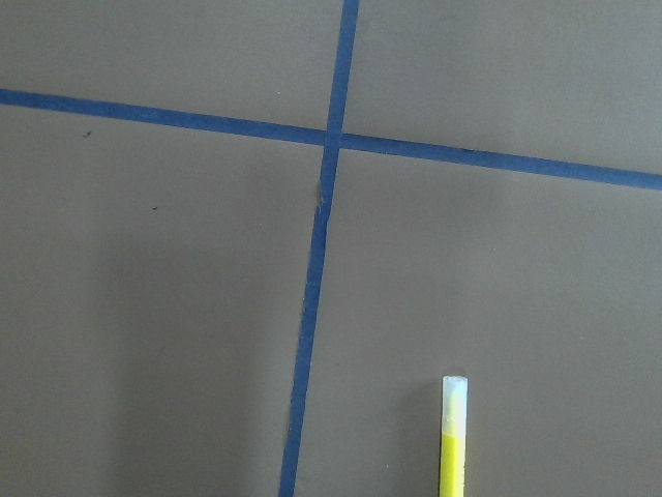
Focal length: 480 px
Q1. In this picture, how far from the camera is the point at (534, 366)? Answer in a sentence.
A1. The camera is 31.9 cm from the point at (534, 366).

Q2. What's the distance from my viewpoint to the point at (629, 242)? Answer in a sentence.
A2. The depth is 31.9 cm.

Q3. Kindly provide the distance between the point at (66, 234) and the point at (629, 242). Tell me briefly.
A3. About 37.3 cm, straight-line.

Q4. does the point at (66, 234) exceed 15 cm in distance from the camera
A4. Yes

